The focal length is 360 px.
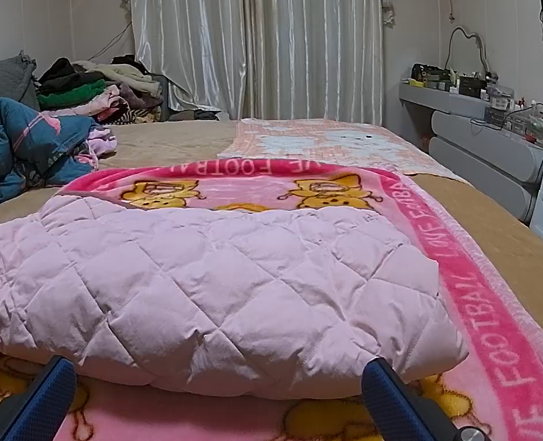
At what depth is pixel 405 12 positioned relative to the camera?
2598mm

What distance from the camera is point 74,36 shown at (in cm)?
260.7

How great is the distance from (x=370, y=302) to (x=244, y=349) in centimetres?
11.7

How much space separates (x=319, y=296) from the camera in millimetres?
306

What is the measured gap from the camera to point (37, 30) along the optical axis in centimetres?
210.5

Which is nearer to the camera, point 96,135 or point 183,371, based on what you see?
point 183,371

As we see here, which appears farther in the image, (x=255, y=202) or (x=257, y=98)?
(x=257, y=98)

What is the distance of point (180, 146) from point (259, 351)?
122.3 centimetres

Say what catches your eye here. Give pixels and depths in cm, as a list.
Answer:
- pale pink quilted jacket (199, 282): 30.0 cm

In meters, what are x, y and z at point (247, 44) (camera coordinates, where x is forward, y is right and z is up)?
(2.657, -0.152, 1.452)

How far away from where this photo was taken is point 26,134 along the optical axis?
0.864 meters

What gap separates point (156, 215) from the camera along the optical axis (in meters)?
0.434

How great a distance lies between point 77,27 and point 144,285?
11.108 feet

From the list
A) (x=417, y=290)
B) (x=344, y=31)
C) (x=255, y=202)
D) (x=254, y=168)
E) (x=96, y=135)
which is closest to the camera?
(x=417, y=290)

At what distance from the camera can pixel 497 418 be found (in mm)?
258

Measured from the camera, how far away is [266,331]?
0.867 feet

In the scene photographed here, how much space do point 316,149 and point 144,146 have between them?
70.5cm

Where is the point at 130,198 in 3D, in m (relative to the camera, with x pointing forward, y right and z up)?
(0.798, -0.333, 0.058)
